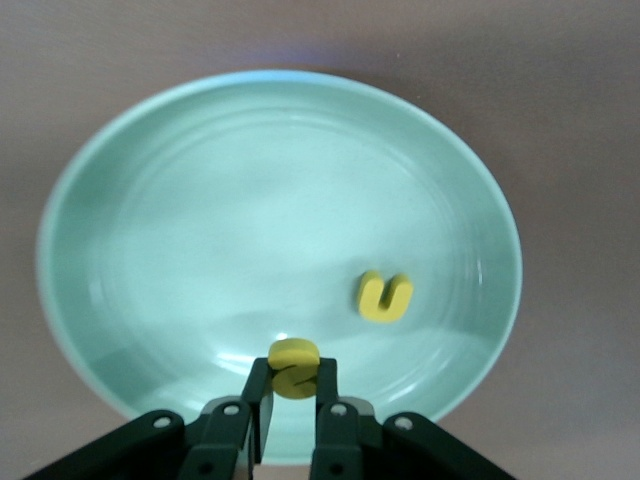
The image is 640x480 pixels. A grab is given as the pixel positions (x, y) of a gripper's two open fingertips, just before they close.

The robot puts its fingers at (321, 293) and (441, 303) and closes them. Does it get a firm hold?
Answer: No

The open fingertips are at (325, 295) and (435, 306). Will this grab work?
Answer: No

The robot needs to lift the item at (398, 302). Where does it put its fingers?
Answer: [[367, 343], [405, 240]]

